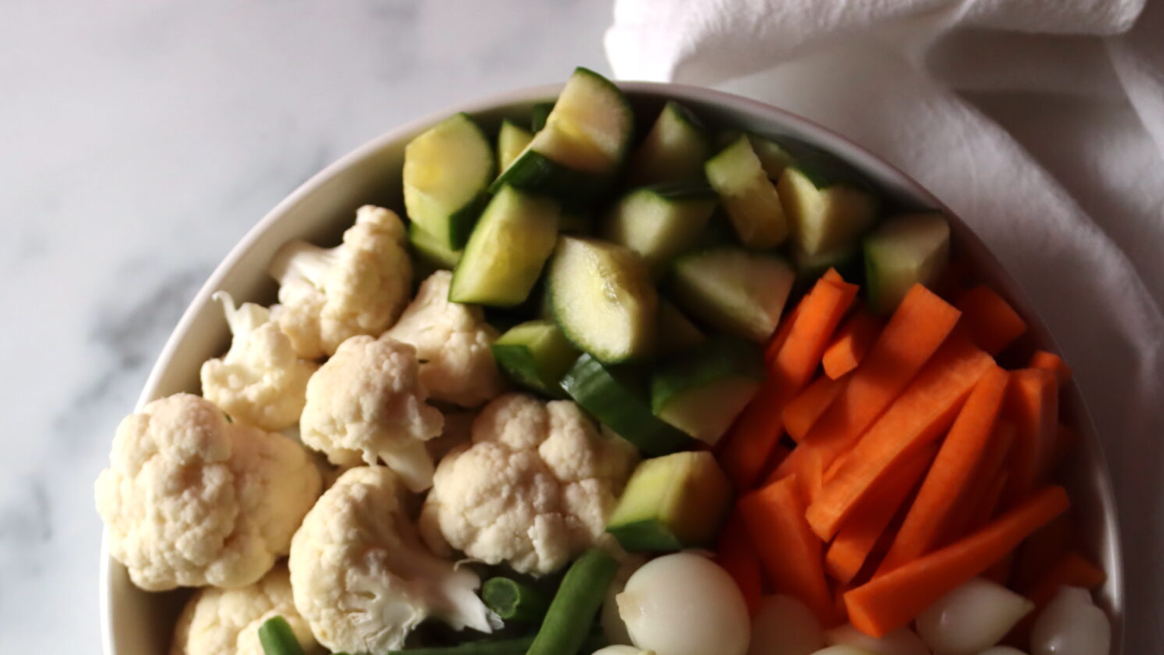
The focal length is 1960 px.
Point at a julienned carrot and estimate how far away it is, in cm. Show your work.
Position in the image: (946, 566)
Edges: (853, 622), (1067, 494)
Span in the image = √((1067 − 853)² + (622 − 494)²) = 249 px
Real span ≈ 5.2 cm
Depth = focal length × real span ÷ span in the image = 1960 × 5.2 ÷ 249 = 40.9 cm
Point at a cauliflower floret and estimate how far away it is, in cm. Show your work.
Position in the image: (202, 496)
Edges: (98, 492), (316, 498)
Span in the image = √((316 − 98)² + (498 − 492)²) = 218 px
Real span ≈ 4.8 cm
Depth = focal length × real span ÷ span in the image = 1960 × 4.8 ÷ 218 = 43.2 cm
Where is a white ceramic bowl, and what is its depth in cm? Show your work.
Position in the image: (328, 220)
Edges: (103, 596), (1081, 412)
Span in the image = √((1081 − 103)² + (596 − 412)²) = 995 px
Real span ≈ 22.4 cm
Depth = focal length × real span ÷ span in the image = 1960 × 22.4 ÷ 995 = 44.1 cm
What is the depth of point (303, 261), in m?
0.441
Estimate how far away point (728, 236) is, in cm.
42.5
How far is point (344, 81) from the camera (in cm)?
49.5
